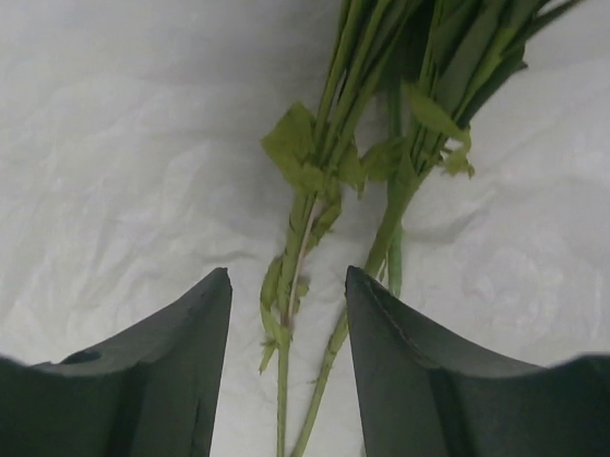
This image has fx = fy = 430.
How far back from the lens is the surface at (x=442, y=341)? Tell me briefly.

Somewhere near 83 mm.

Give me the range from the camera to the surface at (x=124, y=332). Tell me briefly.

Roughly 88 mm.

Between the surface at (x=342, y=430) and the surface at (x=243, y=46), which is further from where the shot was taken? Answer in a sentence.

It's the surface at (x=342, y=430).

